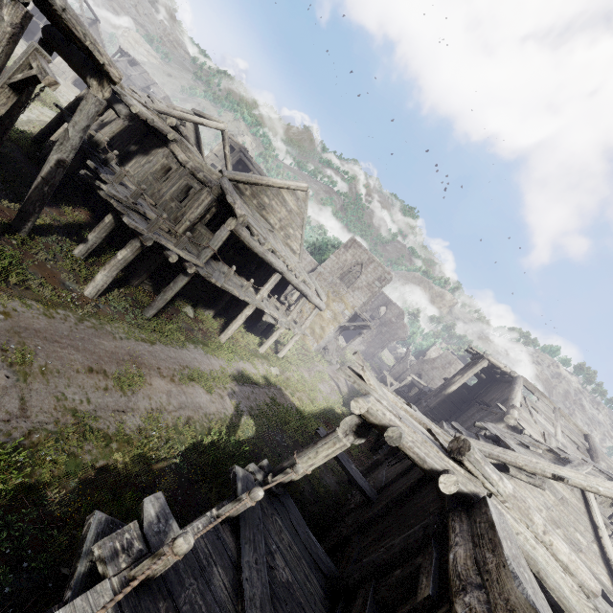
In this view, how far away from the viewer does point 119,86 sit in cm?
1353

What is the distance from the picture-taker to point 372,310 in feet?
179

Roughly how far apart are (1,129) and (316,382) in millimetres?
21232

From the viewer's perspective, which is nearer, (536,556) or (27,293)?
(536,556)

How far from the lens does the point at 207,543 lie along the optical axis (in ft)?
13.9

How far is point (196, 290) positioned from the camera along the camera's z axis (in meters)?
15.7

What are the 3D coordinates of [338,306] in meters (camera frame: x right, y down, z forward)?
(3.29, 0.05, 31.41)

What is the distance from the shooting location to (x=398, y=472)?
9789 millimetres

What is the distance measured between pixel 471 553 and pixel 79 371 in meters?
8.29

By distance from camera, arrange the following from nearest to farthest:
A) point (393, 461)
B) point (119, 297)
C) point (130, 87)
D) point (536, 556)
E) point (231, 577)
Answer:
point (231, 577) → point (536, 556) → point (119, 297) → point (393, 461) → point (130, 87)

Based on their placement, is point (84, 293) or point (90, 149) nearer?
point (84, 293)

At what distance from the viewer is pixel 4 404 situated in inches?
211

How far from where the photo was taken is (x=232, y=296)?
59.5 ft

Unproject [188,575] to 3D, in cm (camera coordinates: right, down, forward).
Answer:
(-144, 326, 372)

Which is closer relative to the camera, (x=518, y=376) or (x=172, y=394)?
(x=172, y=394)

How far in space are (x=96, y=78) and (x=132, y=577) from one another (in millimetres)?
11138

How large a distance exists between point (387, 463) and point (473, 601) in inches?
432

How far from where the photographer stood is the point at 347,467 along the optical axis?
9492mm

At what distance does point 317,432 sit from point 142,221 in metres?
9.48

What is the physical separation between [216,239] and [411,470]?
10509 millimetres

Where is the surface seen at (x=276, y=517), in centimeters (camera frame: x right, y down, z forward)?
(-55, 388, 564)

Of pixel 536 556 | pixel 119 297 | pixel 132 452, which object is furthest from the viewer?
pixel 119 297

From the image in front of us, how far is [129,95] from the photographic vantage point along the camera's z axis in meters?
14.3
